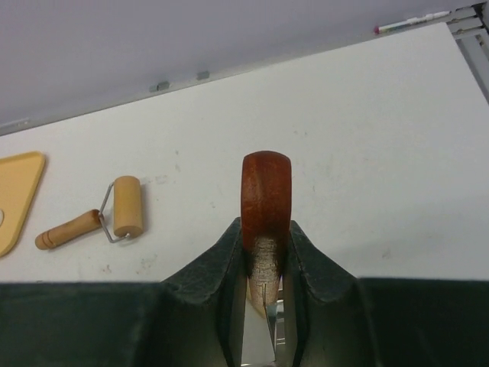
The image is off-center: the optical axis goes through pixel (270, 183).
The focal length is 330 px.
Measured from the camera, what are the coordinates of the reddish-brown wooden handle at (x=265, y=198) along x right, y down, z forward? Please use mm.
[-2, 5, 103]
Give the position of the roller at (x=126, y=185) in the camera frame (x right, y down, z forward), in mm.
[-228, 4, 521]
